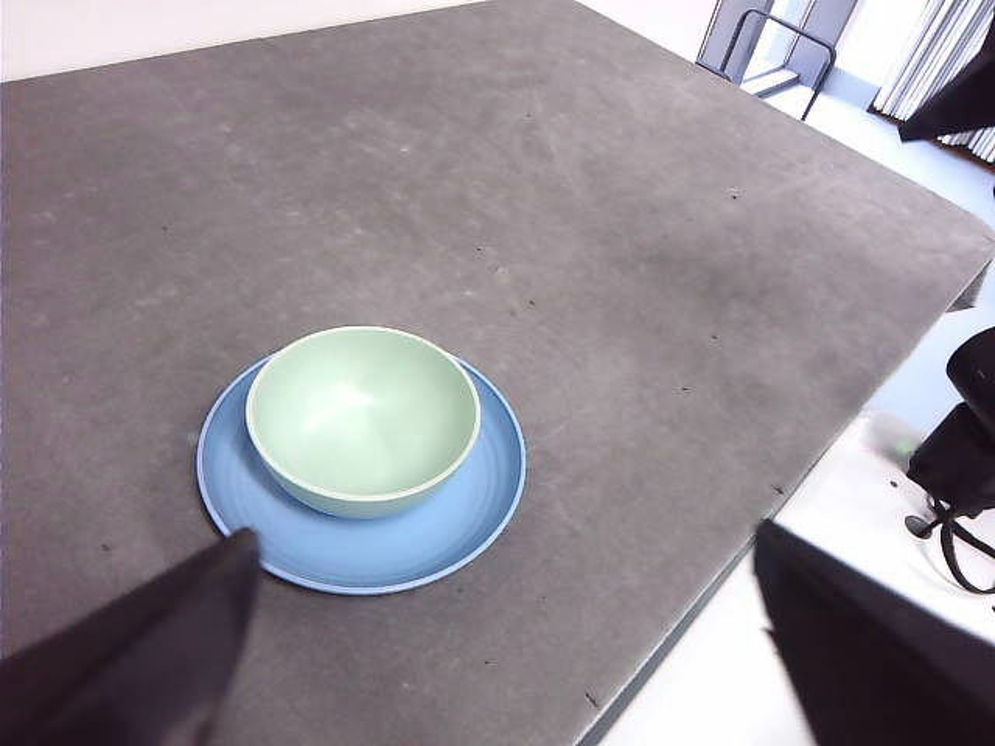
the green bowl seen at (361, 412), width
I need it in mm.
139 mm
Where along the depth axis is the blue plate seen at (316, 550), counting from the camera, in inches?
16.3 in
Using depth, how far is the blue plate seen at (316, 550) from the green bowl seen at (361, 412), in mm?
104 mm
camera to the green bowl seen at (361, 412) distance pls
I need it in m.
0.483 m
